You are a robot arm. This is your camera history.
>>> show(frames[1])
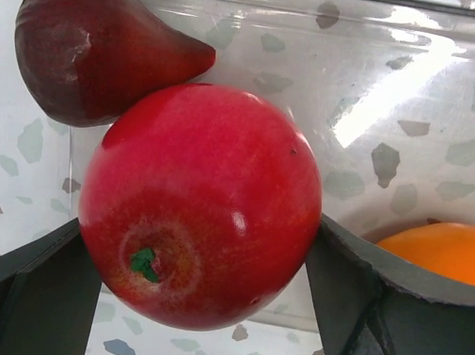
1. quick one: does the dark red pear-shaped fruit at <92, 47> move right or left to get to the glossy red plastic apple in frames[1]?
right
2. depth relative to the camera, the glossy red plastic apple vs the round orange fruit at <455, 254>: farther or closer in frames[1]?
closer
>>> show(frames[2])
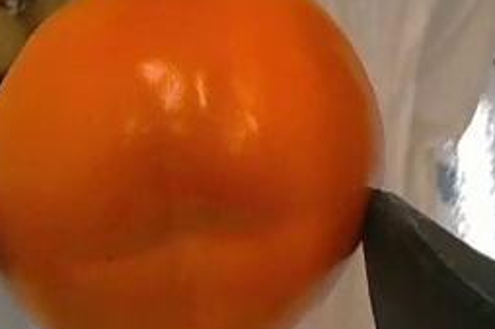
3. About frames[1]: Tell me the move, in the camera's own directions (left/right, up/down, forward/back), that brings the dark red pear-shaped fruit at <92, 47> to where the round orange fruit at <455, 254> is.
12.3 centimetres right, 6.8 centimetres down, 2.8 centimetres forward
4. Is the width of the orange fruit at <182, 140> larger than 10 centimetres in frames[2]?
no
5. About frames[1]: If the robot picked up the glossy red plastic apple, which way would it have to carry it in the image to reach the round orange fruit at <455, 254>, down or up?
down
